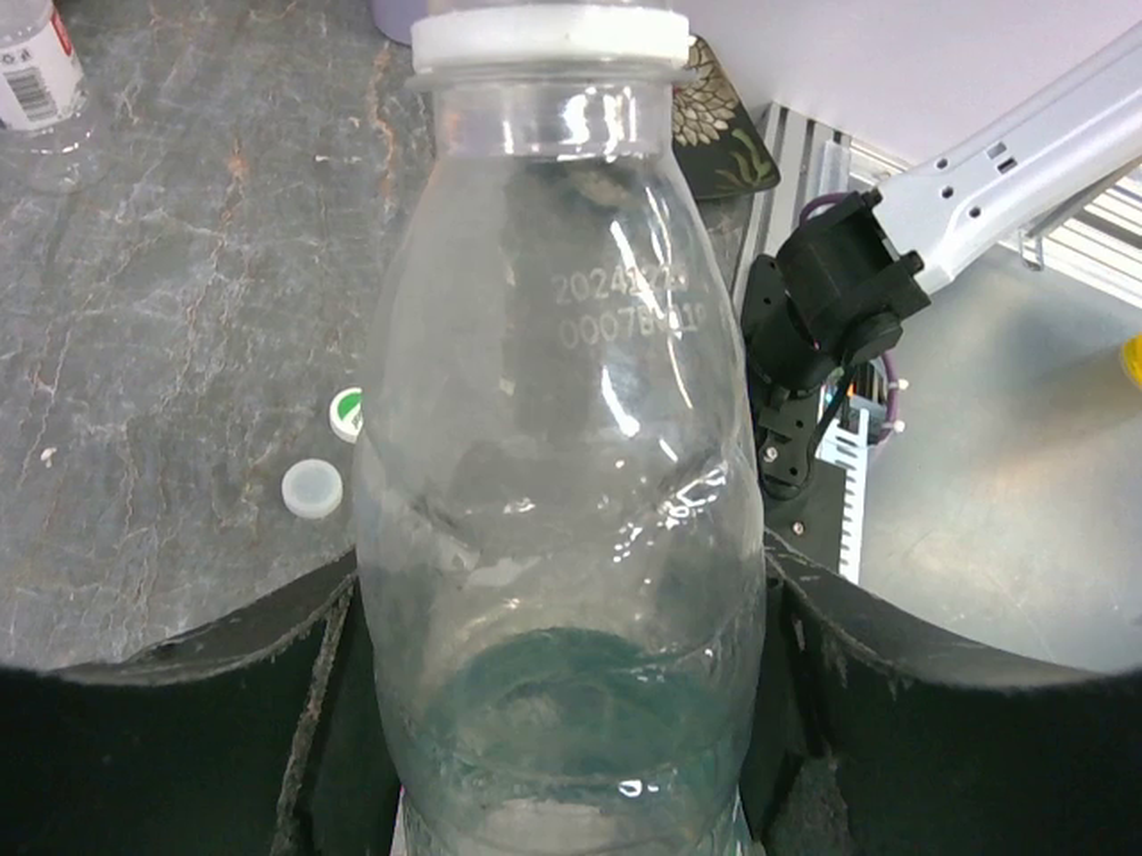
How wide is the cap @ (x=311, y=485), for grasping purposes?
(A) 2 centimeters
(B) 3 centimeters

B

Of the two, the bottle @ (x=557, y=498) and the cap @ (x=311, y=485), which one is farther back?
(A) the cap
(B) the bottle

A

I'm wondering how far the bottle @ (x=557, y=498) is from the cap @ (x=311, y=485).
(A) 73 centimeters
(B) 35 centimeters

B

